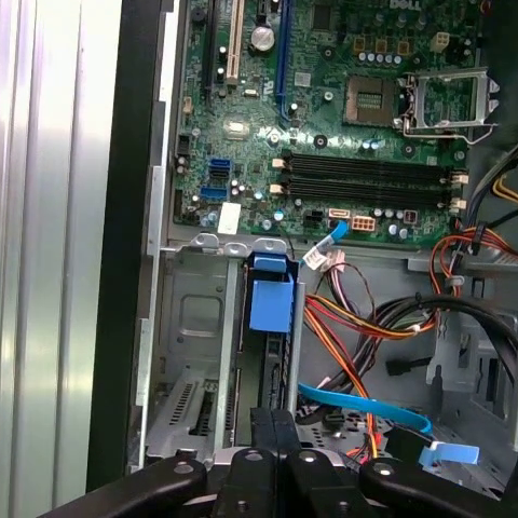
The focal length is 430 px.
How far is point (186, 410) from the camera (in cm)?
29.5
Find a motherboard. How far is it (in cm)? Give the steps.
Pixel: (327, 112)
Edges: (178, 123), (482, 123)
Apparent size = 482 − 178 = 304 px
Real size ≈ 24.4 cm
Depth = focal length × real size / apparent size = 430 × 24.4 / 304 = 34.5 cm
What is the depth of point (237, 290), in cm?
22.6
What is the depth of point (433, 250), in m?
0.35
